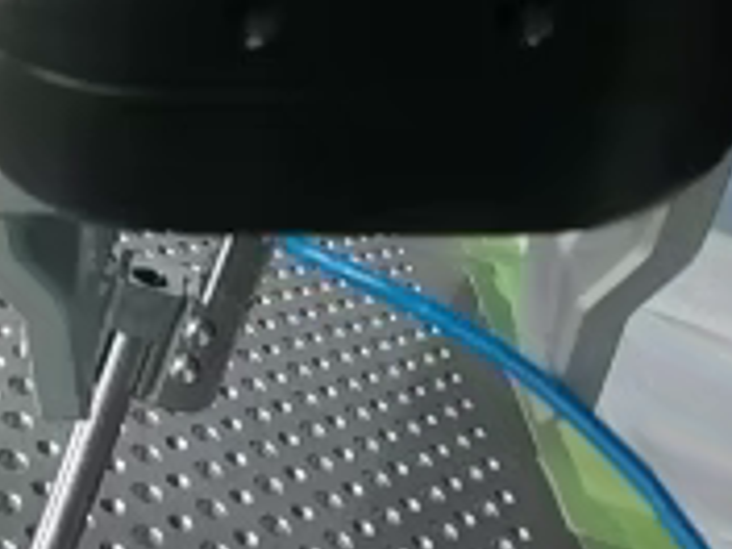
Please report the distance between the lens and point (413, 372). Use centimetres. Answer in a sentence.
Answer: The estimated depth of point (413, 372) from the camera is 50.3 centimetres.
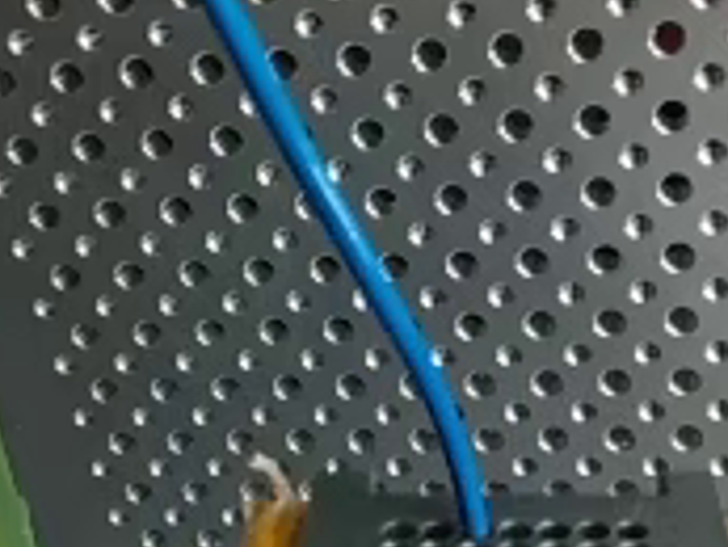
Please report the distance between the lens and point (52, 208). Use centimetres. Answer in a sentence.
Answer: The estimated depth of point (52, 208) from the camera is 38.4 centimetres.
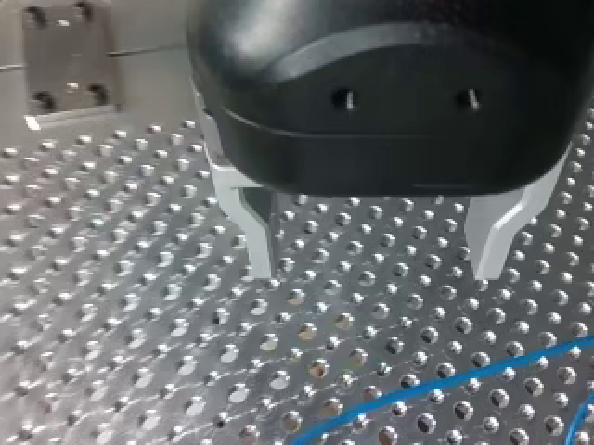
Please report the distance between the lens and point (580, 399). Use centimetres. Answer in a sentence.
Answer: The estimated depth of point (580, 399) from the camera is 27.1 centimetres.
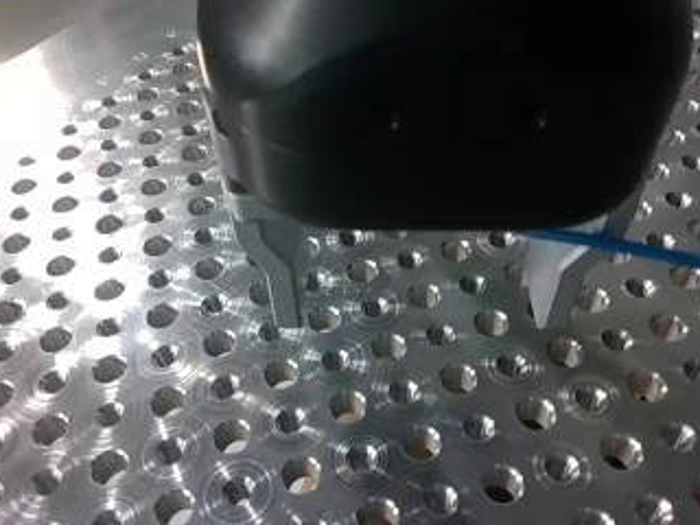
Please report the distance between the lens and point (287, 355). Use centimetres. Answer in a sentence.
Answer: The estimated depth of point (287, 355) from the camera is 17.3 centimetres.
